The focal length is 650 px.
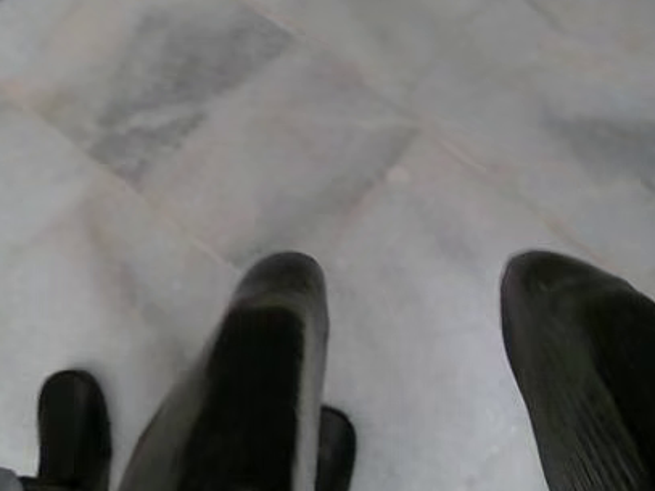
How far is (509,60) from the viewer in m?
0.70

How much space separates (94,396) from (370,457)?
0.29 metres

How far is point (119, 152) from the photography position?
73.1 cm

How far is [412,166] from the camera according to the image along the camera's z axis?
0.69m

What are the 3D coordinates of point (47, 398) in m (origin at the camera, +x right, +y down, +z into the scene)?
(-0.287, 0.157, 0.667)

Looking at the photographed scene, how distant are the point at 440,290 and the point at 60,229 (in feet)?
1.38

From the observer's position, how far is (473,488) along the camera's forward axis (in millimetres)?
624

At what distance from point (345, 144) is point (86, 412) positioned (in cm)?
38.4

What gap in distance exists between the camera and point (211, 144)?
0.72m

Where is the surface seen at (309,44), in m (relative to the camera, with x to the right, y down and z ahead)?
(-0.020, -0.227, 0.729)

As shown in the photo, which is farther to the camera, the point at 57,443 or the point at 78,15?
the point at 78,15

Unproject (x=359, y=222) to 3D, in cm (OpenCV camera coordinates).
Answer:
(3.4, -2.3, 68.4)

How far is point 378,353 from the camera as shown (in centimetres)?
65.6

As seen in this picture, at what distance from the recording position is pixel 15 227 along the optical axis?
2.388 ft

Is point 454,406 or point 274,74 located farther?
point 274,74

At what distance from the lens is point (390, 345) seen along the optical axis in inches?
25.81

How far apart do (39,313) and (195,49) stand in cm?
34.3

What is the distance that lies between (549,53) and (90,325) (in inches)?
22.69

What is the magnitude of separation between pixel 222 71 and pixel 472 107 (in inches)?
11.11

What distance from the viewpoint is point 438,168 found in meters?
0.69

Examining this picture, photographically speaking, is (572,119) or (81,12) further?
(81,12)
